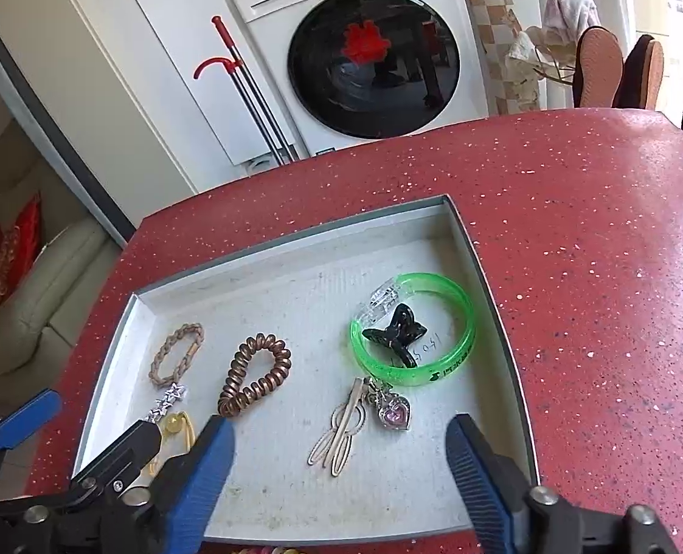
Of the two, the point at (346, 332) and the point at (548, 370), the farther is the point at (346, 332).
The point at (553, 250) appears at a camera distance of 0.234m.
The estimated depth of the point at (481, 35) from the camera is 0.915m.
The segment joining the point at (481, 35) and the point at (118, 119) has a length of 1.046m.
Relative to the camera, the point at (118, 119) is deeper than the point at (506, 501) by 0.713m.
The real-world distance between the point at (346, 332) and the point at (553, 250) is approximately 0.157m.
From the lens, the point at (439, 230) is about 0.270m away.
